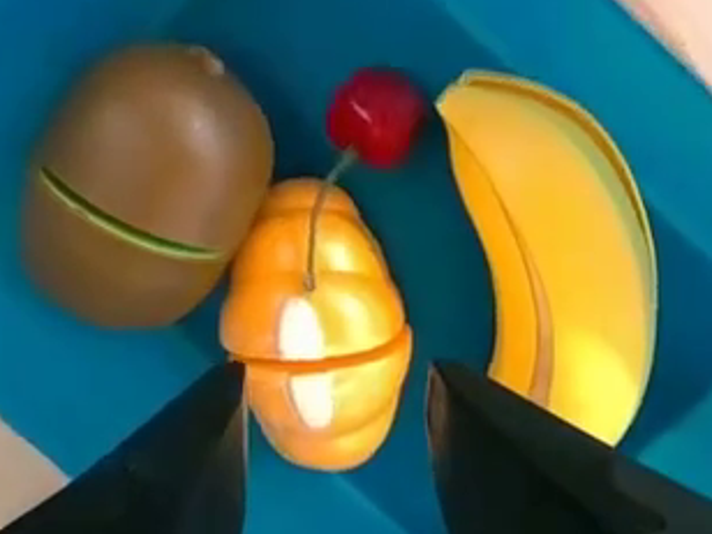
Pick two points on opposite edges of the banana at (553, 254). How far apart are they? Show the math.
Real size ≈ 3.3 cm
Endpoints: (491, 267), (650, 236)
Apparent size = √((650 - 491)² + (267 - 236)²) = 162 px
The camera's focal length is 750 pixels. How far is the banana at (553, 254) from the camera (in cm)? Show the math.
Distance = focal length · real size / apparent size = 750 · 3.3 / 162 = 15.3 cm
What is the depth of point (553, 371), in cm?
15.8
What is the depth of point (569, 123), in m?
0.16
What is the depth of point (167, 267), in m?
0.16
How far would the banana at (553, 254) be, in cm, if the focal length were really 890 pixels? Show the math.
Distance = focal length · real size / apparent size = 890 · 3.3 / 162 = 18.1 cm
